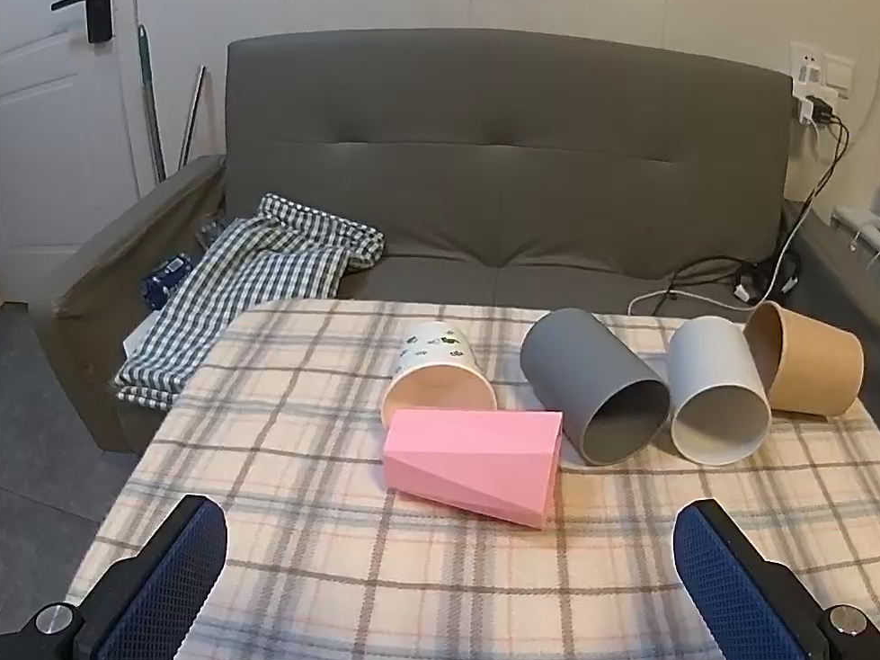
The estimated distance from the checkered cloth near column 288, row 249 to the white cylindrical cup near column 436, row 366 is seventy centimetres.
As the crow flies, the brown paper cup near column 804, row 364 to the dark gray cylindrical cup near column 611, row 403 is fifteen centimetres.
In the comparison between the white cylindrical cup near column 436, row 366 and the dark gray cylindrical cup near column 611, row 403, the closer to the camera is the white cylindrical cup.
